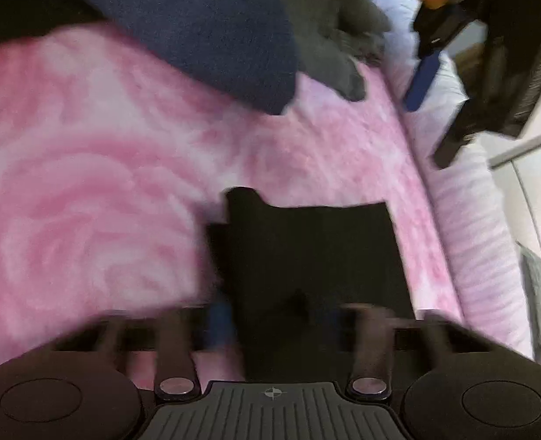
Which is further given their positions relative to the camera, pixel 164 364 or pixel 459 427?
pixel 164 364

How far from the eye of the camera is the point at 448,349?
0.067m

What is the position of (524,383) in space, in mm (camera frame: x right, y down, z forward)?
(53, 35, 47)

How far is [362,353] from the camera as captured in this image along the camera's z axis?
0.070 meters

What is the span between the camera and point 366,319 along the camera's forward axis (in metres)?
0.088

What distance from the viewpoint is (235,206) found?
0.156 m

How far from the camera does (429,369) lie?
0.202 ft

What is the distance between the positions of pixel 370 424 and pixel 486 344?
0.042m

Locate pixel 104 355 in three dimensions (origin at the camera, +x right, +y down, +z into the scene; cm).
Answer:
(-3.9, 3.2, 6.5)

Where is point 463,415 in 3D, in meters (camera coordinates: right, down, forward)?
(0.035, 0.036, 0.044)

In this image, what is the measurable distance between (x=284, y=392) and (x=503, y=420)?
0.043 meters

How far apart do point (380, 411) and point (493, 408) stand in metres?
0.023

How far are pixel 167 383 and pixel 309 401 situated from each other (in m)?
0.029

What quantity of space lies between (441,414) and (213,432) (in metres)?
0.040

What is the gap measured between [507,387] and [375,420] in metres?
0.030

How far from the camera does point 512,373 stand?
2.01 inches

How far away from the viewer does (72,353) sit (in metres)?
0.062

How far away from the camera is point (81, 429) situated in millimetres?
41

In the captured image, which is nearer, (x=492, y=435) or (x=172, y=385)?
(x=492, y=435)

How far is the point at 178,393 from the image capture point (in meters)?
0.056
